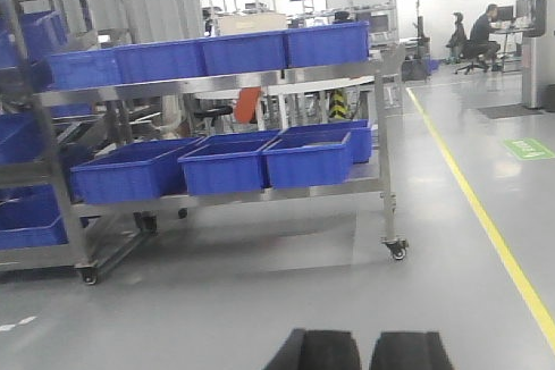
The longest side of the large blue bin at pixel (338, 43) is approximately 34 cm.
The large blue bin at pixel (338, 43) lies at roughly 235 cm from the camera.
